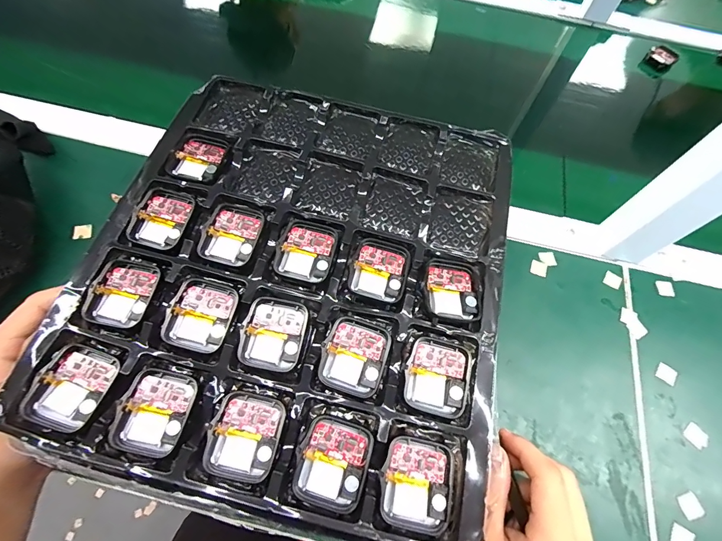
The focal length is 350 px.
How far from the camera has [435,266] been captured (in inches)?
9.46

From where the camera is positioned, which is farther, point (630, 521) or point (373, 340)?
point (630, 521)

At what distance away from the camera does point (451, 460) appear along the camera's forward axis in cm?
19.4

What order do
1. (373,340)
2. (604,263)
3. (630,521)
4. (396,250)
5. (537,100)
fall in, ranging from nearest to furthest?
1. (373,340)
2. (396,250)
3. (630,521)
4. (604,263)
5. (537,100)

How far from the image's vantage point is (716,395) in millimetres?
324

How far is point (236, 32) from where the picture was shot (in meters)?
1.016

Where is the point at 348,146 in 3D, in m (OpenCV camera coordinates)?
(-0.010, -0.100, 0.286)

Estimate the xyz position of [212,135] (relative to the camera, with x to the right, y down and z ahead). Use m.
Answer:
(-0.118, -0.107, 0.282)

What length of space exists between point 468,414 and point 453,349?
0.037m

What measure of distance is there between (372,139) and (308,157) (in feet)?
0.191

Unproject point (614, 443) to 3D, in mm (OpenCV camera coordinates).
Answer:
(214, 146, 300)

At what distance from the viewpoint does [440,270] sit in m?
0.240

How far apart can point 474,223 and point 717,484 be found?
0.298 metres

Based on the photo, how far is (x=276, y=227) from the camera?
9.60 inches

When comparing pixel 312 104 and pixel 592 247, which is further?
pixel 592 247

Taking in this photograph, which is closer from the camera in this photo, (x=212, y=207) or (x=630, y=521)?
(x=212, y=207)

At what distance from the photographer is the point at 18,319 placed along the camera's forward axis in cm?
23.7

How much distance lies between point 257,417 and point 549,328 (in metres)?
0.276

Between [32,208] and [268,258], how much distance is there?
0.264 meters

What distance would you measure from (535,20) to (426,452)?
71.0cm

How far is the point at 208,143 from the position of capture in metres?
0.276

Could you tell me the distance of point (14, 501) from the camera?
237 mm

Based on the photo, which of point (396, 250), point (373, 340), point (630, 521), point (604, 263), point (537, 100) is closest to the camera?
point (373, 340)
